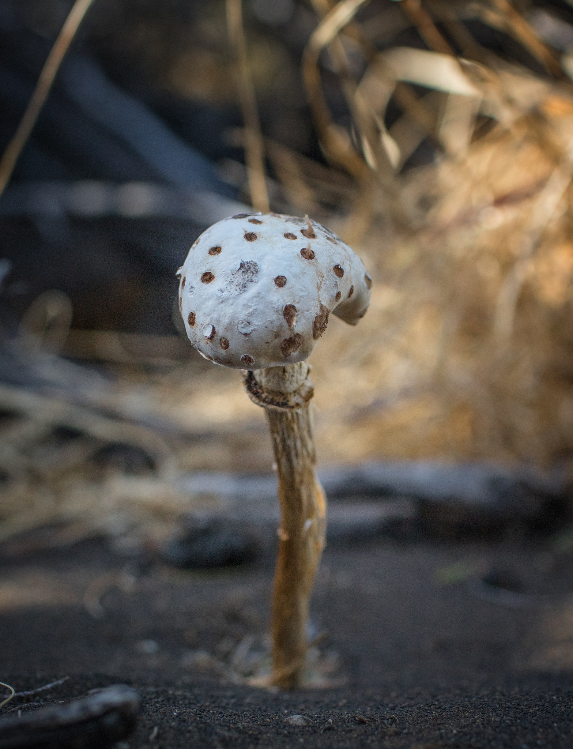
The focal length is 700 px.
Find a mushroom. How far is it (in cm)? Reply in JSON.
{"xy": [271, 345], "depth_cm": 14.9}
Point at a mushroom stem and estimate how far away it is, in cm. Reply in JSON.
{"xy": [293, 520], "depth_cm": 19.0}
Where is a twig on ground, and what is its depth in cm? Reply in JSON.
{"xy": [41, 688], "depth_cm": 17.4}
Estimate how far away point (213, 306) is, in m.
0.15
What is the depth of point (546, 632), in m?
0.24
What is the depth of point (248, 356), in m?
0.15
